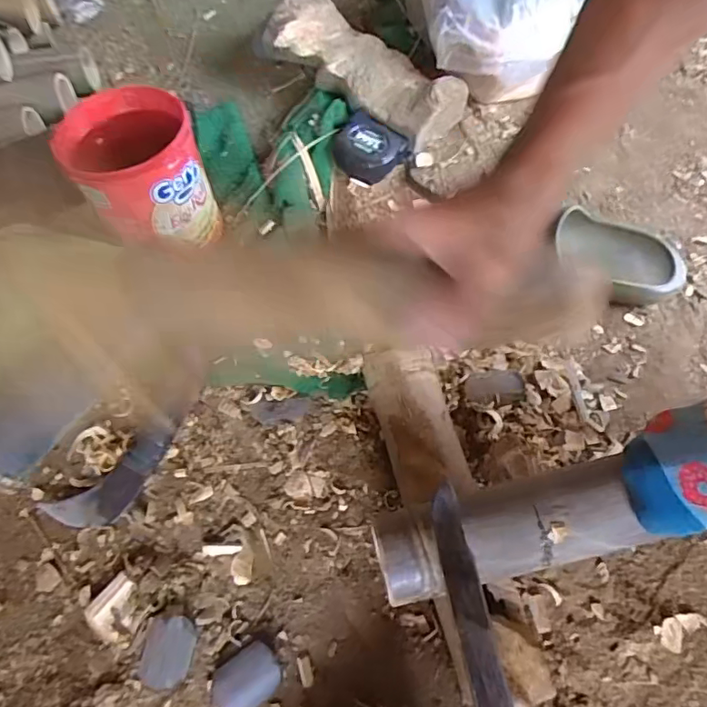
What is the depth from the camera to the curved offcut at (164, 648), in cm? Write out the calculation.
Edges: (176, 614), (156, 691)
Actual span parallel to the image plane ≈ 6.9 cm
Span in the image = √((176 − 156)² + (691 − 614)²) = 80 px
Focal length ≈ 530 px
Depth = focal length × actual span ÷ span in the image = 530 × 6.9 ÷ 80 = 45.7 cm
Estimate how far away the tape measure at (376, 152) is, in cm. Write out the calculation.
Edges: (343, 124), (404, 164)
Actual span parallel to the image plane ≈ 9.7 cm
Span in the image = √((404 − 343)² + (164 − 124)²) = 73 px
Depth = focal length × actual span ÷ span in the image = 530 × 9.7 ÷ 73 = 70.4 cm
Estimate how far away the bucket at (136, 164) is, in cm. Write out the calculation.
Edges: (55, 127), (220, 231)
Actual span parallel to the image plane ≈ 22.1 cm
Span in the image = √((220 − 55)² + (231 − 127)²) = 195 px
Depth = focal length × actual span ÷ span in the image = 530 × 22.1 ÷ 195 = 60.1 cm
